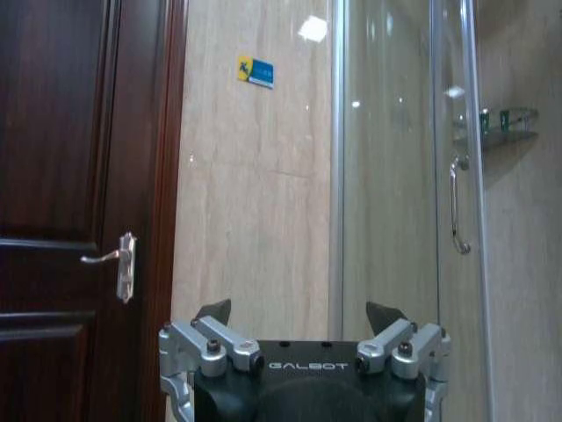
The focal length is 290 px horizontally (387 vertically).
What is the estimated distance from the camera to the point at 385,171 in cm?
82.1

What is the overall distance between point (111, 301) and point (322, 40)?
3.071ft

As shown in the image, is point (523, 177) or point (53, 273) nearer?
point (53, 273)

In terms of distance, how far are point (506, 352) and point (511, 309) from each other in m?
0.137

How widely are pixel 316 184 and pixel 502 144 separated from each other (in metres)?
0.961

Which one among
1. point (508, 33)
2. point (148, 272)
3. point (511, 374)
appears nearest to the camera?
point (148, 272)

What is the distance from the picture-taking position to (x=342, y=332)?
917mm

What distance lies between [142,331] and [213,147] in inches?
16.76

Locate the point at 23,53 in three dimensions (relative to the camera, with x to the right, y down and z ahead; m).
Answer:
(-0.705, -0.321, 0.768)

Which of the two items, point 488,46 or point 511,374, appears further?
point 488,46

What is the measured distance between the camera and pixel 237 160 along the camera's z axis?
2.877 ft

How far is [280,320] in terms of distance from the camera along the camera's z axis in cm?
88.8

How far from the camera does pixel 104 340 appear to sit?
2.560ft

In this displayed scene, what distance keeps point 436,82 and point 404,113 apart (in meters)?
0.100

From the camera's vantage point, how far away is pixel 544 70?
3.850 feet

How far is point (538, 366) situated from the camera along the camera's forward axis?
1.113 metres

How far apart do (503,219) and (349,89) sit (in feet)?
2.861

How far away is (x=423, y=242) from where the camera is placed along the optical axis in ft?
2.223

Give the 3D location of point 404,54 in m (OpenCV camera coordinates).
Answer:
(0.333, -0.330, 0.791)

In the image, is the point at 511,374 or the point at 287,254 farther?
the point at 511,374

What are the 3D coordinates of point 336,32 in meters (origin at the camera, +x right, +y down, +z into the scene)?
(0.190, -0.492, 1.040)

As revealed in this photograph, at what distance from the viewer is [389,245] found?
77.7cm

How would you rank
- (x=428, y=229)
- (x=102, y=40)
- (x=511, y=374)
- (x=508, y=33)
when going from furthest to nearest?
(x=508, y=33) → (x=511, y=374) → (x=102, y=40) → (x=428, y=229)
